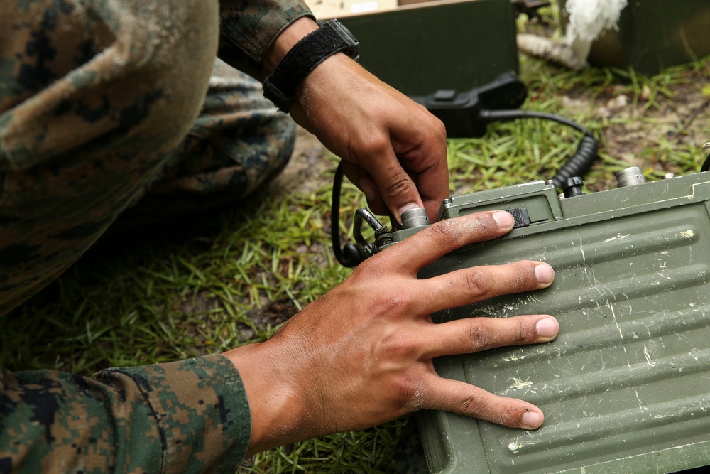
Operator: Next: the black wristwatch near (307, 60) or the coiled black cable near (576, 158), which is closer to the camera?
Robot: black wristwatch
